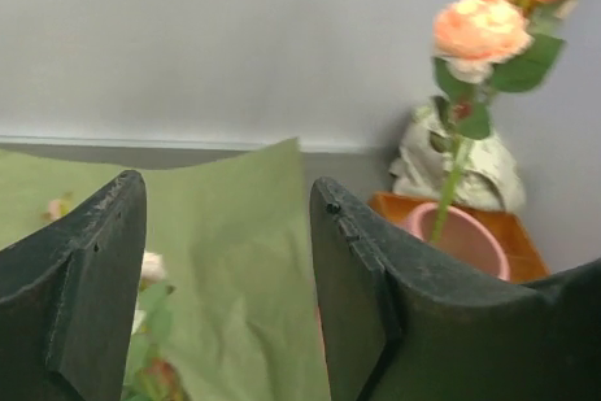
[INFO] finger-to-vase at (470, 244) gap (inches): 15.9
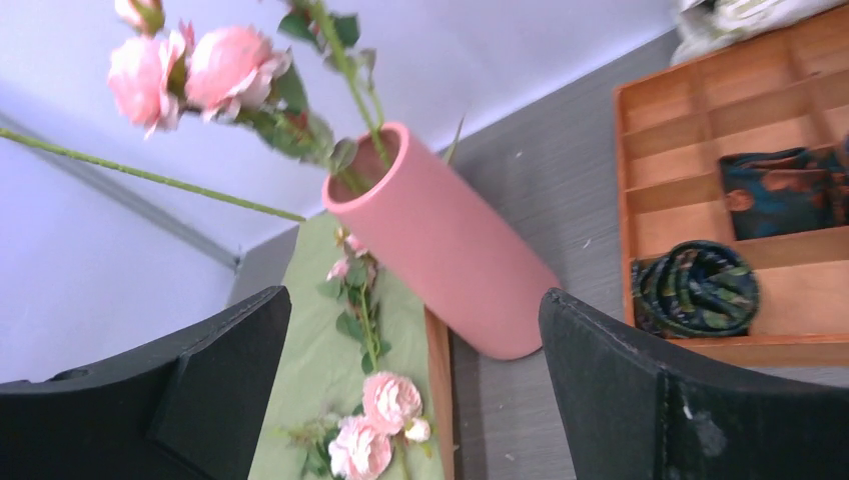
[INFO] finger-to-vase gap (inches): 7.4
